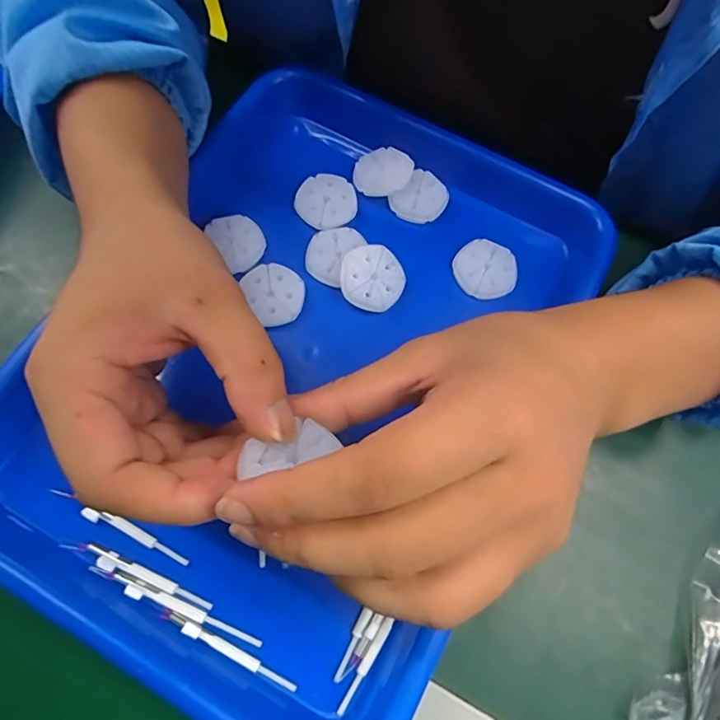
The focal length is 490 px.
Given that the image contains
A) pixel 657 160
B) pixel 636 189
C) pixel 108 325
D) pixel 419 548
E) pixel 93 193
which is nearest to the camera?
pixel 419 548

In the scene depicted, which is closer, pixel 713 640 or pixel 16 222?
pixel 713 640

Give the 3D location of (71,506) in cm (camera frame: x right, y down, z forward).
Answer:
(-14.4, 7.3, 24.5)

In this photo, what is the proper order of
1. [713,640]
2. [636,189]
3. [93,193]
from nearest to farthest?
1. [93,193]
2. [713,640]
3. [636,189]

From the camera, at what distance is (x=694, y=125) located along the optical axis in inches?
9.60

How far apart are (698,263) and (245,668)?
0.286 m

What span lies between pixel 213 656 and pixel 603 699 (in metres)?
0.185

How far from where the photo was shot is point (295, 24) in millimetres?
323

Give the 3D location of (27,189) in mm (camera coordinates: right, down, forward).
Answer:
(-217, -112, 322)

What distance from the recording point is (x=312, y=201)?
30.7 centimetres

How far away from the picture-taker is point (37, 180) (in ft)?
1.055

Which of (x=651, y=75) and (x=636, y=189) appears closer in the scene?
(x=651, y=75)

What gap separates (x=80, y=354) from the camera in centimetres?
16.3

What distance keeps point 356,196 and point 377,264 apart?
0.054m

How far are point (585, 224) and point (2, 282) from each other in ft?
1.147

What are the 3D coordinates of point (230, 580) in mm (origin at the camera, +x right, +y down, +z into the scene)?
(-63, 107, 238)

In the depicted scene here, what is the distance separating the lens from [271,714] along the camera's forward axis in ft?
0.727

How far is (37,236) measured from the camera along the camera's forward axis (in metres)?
0.306

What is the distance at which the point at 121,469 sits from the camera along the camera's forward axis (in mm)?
158

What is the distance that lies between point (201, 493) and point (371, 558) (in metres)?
0.061

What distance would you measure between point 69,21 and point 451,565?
0.281 m

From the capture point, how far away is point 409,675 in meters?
0.211

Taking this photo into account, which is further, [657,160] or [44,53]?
[657,160]
